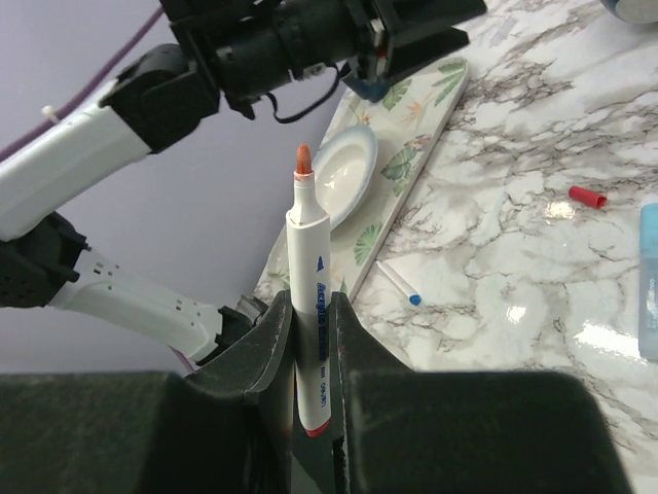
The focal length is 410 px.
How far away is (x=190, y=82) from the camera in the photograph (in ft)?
0.98

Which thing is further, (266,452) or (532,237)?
(532,237)

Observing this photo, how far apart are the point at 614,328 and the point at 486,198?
7.81 inches

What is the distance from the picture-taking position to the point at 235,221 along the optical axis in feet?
2.81

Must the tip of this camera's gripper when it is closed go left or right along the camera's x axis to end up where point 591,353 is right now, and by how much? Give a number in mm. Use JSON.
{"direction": "right", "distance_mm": 210}

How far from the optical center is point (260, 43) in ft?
0.98

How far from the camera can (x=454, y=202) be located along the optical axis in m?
0.50

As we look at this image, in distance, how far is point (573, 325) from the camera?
0.33 m

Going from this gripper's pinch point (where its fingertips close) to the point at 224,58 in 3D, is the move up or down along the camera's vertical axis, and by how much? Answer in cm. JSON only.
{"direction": "up", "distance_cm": 16.2}

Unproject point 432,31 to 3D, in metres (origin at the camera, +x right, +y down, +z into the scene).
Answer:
(0.075, -0.163, 0.300)

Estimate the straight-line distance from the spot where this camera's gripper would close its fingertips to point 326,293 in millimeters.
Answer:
25

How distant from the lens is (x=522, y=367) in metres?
0.35

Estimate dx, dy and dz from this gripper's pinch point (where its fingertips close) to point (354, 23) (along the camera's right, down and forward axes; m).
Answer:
(0.023, -0.189, 0.152)

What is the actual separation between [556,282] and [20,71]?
821 mm

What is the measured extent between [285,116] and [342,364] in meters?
0.86

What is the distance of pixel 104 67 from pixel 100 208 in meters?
0.25

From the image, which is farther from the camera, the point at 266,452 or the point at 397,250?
the point at 397,250

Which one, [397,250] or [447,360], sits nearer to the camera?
[447,360]

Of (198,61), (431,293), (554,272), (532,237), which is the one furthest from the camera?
(431,293)

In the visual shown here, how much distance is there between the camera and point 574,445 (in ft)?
0.10

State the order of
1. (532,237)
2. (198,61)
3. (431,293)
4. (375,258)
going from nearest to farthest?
(198,61) < (532,237) < (431,293) < (375,258)

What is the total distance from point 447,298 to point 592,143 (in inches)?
8.22

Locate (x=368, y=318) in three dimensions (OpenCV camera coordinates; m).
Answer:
(0.049, 0.092, 0.538)

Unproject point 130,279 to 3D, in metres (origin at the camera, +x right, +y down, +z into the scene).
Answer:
(-0.240, 0.036, 0.477)

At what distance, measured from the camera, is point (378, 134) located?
0.70m

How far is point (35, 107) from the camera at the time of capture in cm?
65.8

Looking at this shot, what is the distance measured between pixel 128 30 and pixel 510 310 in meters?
0.77
